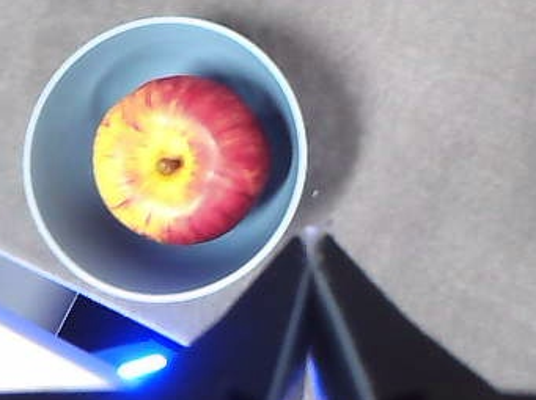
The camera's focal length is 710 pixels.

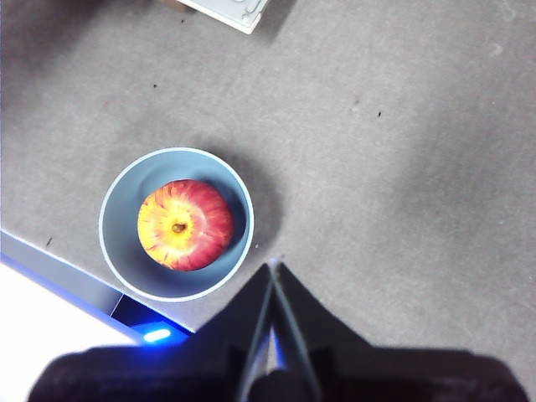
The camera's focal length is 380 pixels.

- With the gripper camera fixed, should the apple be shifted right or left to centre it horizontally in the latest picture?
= right
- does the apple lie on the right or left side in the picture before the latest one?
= left
